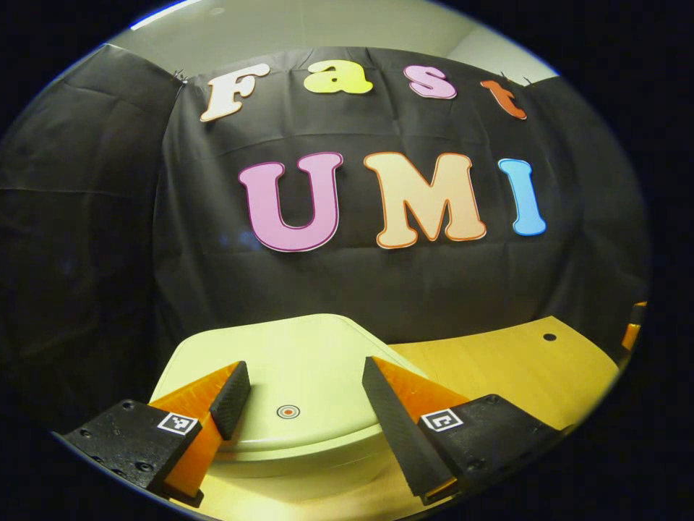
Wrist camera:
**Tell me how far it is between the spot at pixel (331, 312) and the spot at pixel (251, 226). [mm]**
Around 360 mm

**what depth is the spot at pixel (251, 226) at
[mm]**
Around 604 mm

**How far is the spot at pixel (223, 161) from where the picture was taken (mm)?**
Around 573 mm

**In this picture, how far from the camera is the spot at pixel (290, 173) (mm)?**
Around 586 mm

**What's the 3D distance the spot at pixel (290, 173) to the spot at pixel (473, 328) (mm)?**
Around 770 mm

